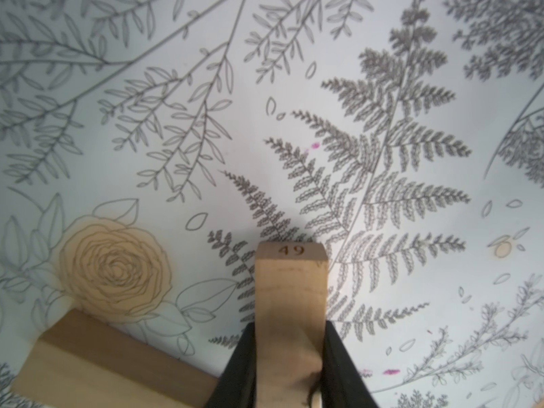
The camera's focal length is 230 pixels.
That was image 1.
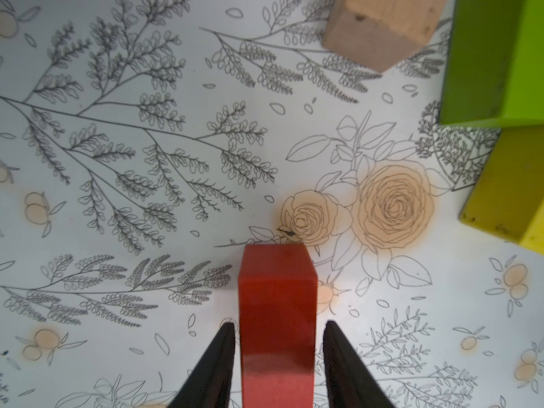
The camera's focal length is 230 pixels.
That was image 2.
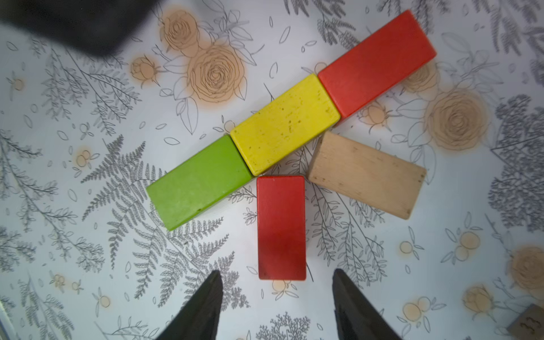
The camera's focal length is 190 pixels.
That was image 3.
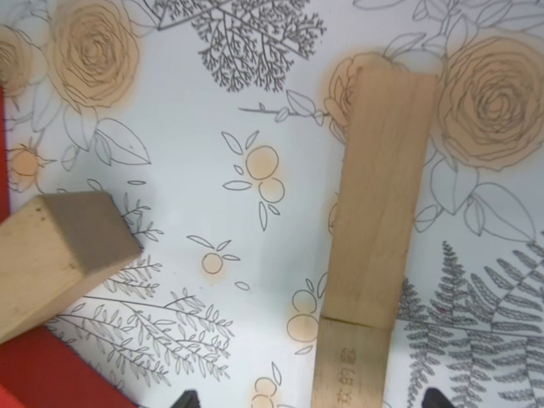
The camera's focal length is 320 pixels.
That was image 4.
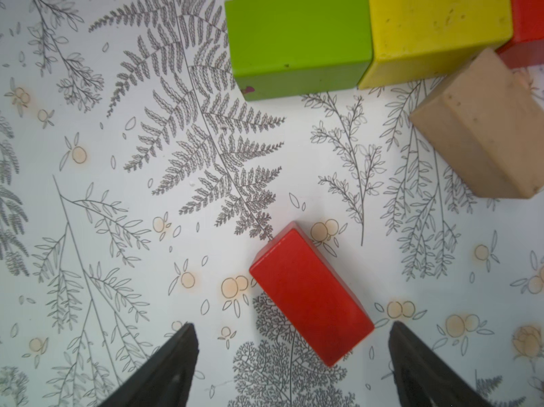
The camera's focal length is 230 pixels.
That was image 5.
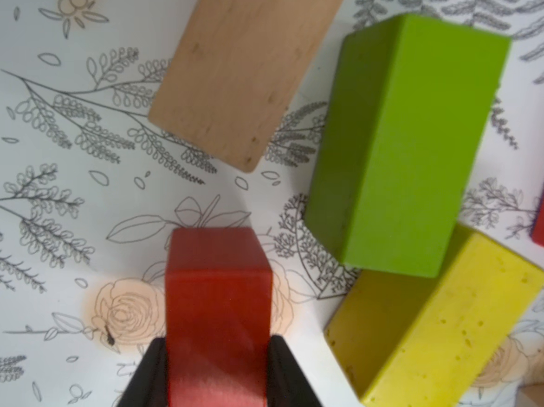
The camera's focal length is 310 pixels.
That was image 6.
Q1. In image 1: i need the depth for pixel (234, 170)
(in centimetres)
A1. approx. 8.1 cm

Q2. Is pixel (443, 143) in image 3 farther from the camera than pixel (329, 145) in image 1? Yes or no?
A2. yes

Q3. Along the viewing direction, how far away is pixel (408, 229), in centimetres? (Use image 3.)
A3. approx. 13.5 cm

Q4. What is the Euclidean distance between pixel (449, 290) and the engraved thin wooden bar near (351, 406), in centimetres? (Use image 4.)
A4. approx. 5.2 cm

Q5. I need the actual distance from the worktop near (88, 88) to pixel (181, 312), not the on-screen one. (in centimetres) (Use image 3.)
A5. approx. 18.1 cm

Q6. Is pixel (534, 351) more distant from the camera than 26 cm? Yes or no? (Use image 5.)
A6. no

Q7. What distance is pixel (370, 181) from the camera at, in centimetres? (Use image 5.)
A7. approx. 12.6 cm

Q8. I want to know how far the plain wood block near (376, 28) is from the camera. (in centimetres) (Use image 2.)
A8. approx. 7.0 cm

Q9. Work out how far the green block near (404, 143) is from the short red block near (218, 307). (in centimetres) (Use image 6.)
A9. approx. 6.2 cm

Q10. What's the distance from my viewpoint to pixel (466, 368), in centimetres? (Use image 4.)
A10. approx. 10.9 cm

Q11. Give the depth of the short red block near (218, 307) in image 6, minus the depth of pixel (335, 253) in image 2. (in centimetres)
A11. -2.9 cm

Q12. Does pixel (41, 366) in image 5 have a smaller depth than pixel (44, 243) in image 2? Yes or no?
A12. no

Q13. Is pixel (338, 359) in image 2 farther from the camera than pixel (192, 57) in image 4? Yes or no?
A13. no

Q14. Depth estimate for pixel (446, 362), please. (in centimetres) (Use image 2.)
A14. approx. 12.8 cm

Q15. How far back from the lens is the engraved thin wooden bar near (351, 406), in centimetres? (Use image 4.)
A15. approx. 10.6 cm

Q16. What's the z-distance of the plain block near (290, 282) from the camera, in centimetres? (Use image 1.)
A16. approx. 7.7 cm

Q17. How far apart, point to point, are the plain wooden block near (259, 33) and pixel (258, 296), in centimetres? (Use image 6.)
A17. approx. 6.1 cm

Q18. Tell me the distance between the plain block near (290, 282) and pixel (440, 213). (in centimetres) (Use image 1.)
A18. approx. 6.6 cm

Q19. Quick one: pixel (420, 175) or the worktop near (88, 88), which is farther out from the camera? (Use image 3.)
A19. the worktop near (88, 88)

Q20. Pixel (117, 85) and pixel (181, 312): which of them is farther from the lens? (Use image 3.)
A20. pixel (117, 85)

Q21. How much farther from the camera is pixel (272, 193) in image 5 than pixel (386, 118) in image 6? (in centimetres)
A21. 4.8 cm

